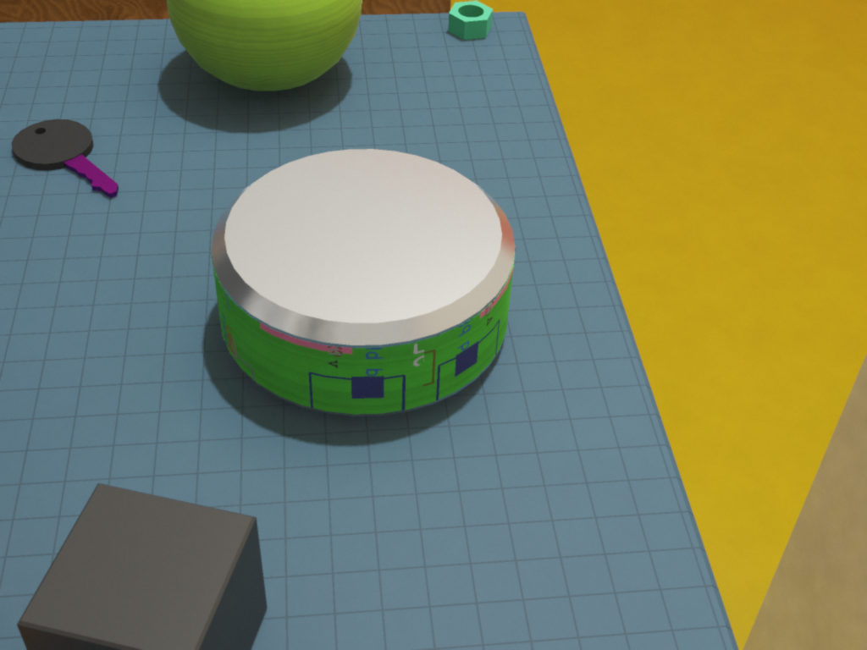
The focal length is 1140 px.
1. Estimate depth: the nut at column 470, row 20. [millimeters] Reply in plain English.
From the lens, the nut at column 470, row 20 is about 458 mm away.
2. What's the z-distance of the key at column 61, row 151 from the camera in millimeters? Reply in plain English.
The key at column 61, row 151 has a depth from the camera of 393 mm.
3. Which is farther from the spot the photo was taken from, pixel column 594, row 0 or pixel column 372, row 185? Reply in plain English.
Ranking pixel column 594, row 0 and pixel column 372, row 185 by depth, the farther comes out as pixel column 594, row 0.
4. Please report the distance between the lens and pixel column 161, row 453. [millimeters] Reply in plain English.
In this image, the depth of pixel column 161, row 453 is roughly 302 mm.
5. What's the range from the camera to pixel column 455, row 218 in millimeters? Reply in plain English.
Pixel column 455, row 218 sits 322 mm from the camera.
6. Depth estimate for the can at column 363, row 281, please. [millimeters] Reply in plain English.
The can at column 363, row 281 appears at a camera distance of 301 mm.
7. Along the viewing direction, how far away is pixel column 336, row 209 in millimeters? Reply in plain English.
Looking through the camera, pixel column 336, row 209 is about 323 mm away.
